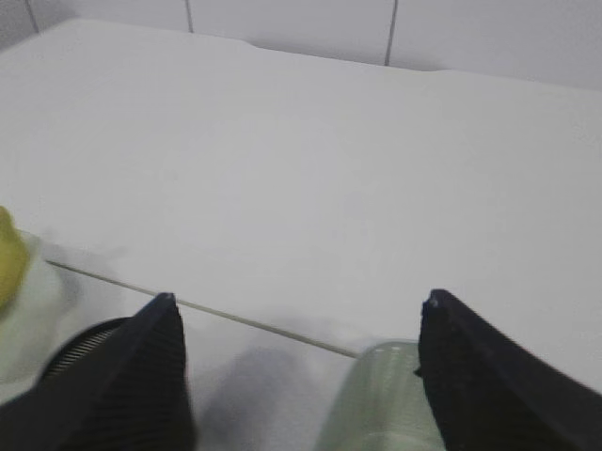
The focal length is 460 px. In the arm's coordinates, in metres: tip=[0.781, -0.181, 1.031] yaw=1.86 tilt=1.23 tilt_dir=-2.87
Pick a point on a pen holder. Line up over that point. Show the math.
Pen holder: pixel (84, 342)
Where the gripper would land: below the picture
Offset right in the picture ≈ -0.124 m
Offset up in the picture ≈ 0.086 m
Picture right, in the arm's axes = (cos(yaw), sin(yaw)) = (cos(1.86), sin(1.86)) = (-0.285, 0.958)
Picture up, in the arm's axes = (-sin(yaw), cos(yaw)) = (-0.958, -0.285)
Move = offset right × picture right + offset up × picture up = -0.124 × (-0.285, 0.958) + 0.086 × (-0.958, -0.285) = (-0.047, -0.143) m
Goal = tip + move = (0.781, -0.181) + (-0.047, -0.143) = (0.734, -0.324) m
Distance to move = √((-0.047)² + (-0.143)²) = 0.151 m
Lined up to begin with (within 0.02 m)? 0.151 ≥ 0.02, so no
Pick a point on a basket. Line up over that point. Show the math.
Basket: pixel (376, 398)
Where the gripper would land: below the picture
Offset right in the picture ≈ 0.071 m
Offset up in the picture ≈ 0.076 m
Picture right, in the arm's axes = (cos(yaw), sin(yaw)) = (cos(1.86), sin(1.86)) = (-0.285, 0.958)
Picture up, in the arm's axes = (-sin(yaw), cos(yaw)) = (-0.958, -0.285)
Move = offset right × picture right + offset up × picture up = 0.071 × (-0.285, 0.958) + 0.076 × (-0.958, -0.285) = (-0.093, 0.046) m
Goal = tip + move = (0.781, -0.181) + (-0.093, 0.046) = (0.688, -0.135) m
Distance to move = √((-0.093)² + 0.046²) = 0.104 m
Lined up to begin with (within 0.02 m)? 0.104 ≥ 0.02, so no
